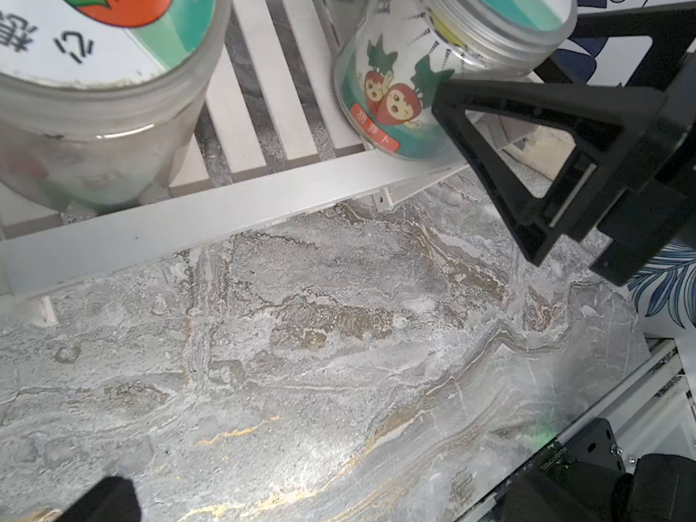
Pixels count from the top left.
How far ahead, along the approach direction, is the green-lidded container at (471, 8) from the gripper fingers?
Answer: 12.6 centimeters ahead.
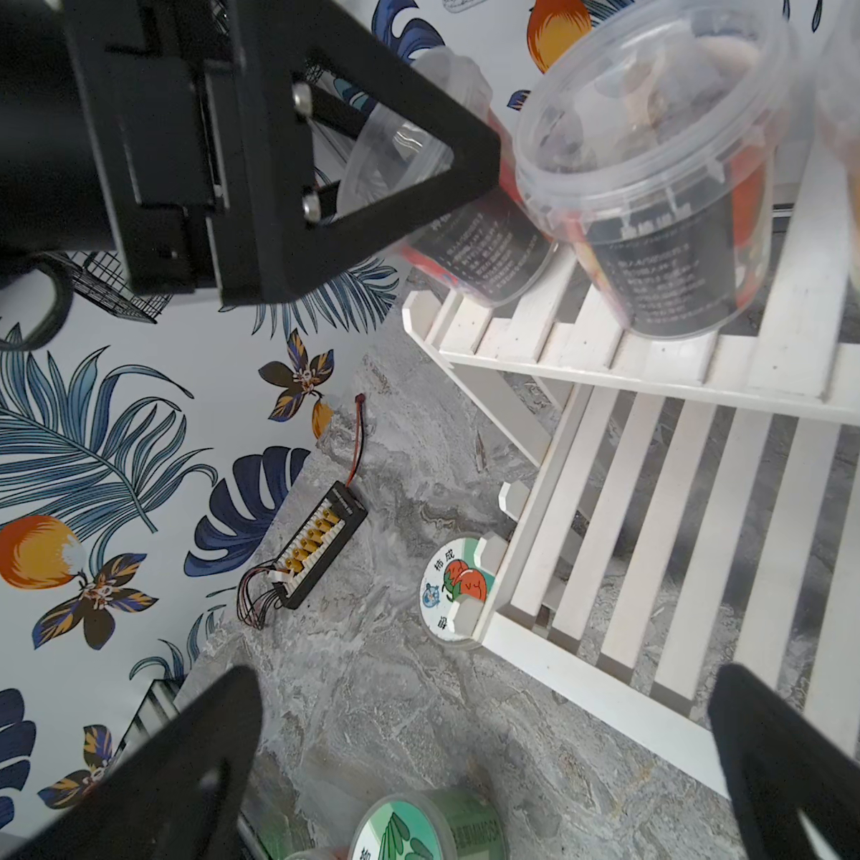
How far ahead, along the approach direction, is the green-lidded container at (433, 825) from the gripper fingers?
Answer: 11.0 centimeters ahead.
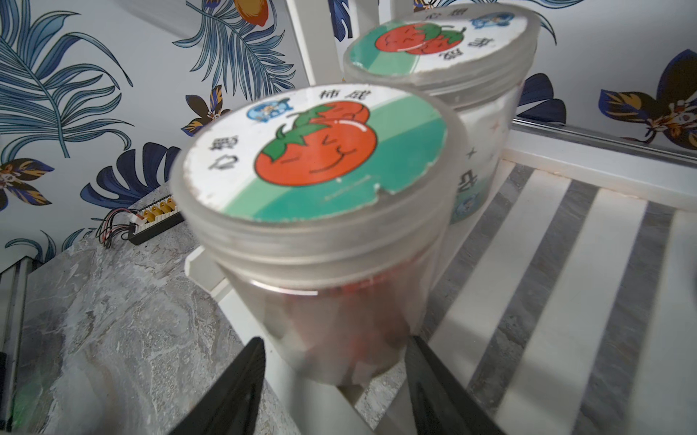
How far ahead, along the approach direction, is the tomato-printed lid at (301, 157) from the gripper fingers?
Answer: 0.8 centimeters ahead.
